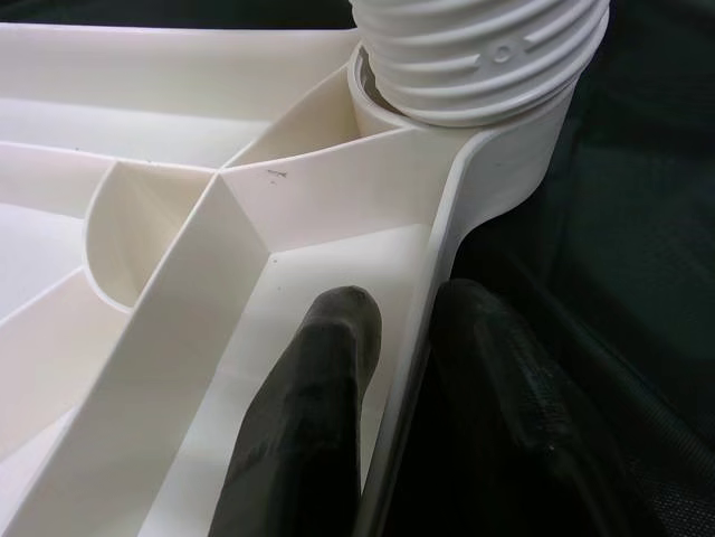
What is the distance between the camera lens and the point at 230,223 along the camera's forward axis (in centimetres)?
13.6

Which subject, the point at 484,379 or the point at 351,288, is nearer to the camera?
the point at 484,379

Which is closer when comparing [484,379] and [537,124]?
[484,379]

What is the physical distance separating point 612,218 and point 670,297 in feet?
0.087

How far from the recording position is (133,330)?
106 mm

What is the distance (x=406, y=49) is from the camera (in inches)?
3.41

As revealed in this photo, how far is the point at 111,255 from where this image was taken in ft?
0.434

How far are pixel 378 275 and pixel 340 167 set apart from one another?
0.111 feet

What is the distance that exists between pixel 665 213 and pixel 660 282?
0.023m

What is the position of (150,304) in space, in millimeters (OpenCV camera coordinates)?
(-51, 9, 111)

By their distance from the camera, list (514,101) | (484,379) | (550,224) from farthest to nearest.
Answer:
(550,224) → (514,101) → (484,379)

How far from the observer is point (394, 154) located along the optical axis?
0.114 meters

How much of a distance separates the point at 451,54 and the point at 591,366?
7.4 centimetres

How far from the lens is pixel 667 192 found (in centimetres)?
12.5

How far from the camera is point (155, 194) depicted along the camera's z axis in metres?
0.142

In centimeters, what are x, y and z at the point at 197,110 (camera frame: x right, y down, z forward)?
(-7.2, -6.9, 20.0)

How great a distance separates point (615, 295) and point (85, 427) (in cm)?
12.6

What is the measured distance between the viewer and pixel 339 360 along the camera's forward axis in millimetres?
67

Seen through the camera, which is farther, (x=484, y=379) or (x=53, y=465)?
(x=53, y=465)

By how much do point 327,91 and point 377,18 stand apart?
2.41 inches

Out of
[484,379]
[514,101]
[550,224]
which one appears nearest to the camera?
[484,379]

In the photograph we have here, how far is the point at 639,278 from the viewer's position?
113 millimetres

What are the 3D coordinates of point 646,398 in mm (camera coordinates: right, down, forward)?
(61, 28, 96)
